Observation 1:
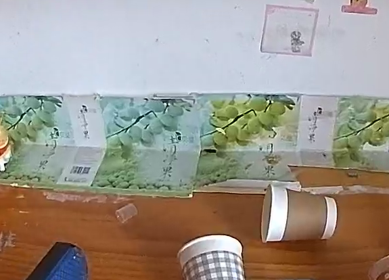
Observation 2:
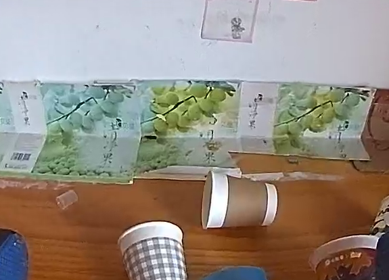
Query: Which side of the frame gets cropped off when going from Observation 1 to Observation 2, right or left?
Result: left
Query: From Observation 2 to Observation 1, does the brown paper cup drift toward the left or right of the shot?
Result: right
